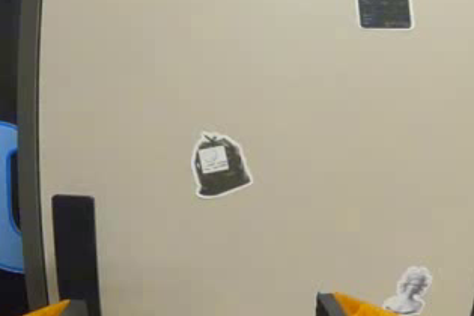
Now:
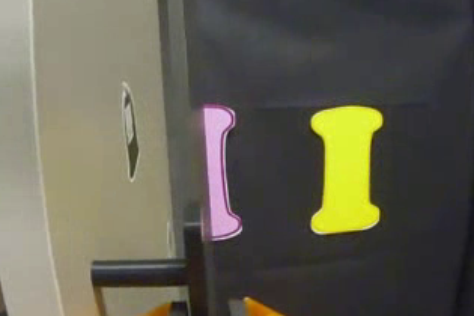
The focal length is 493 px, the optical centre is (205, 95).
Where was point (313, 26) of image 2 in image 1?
hidden
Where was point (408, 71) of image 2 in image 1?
out of view
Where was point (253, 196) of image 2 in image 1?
hidden
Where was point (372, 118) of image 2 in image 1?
out of view
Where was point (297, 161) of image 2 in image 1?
hidden
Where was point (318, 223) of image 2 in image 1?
hidden
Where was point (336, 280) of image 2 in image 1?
hidden
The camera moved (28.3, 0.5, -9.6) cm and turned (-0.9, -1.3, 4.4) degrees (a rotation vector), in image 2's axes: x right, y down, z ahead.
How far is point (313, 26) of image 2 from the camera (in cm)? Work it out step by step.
Same point in image 1: hidden, so can't triangulate
Estimated depth ≈ 109.3 cm
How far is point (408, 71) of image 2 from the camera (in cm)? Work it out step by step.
Same point in image 1: out of view, so can't triangulate
Estimated depth ≈ 110.1 cm
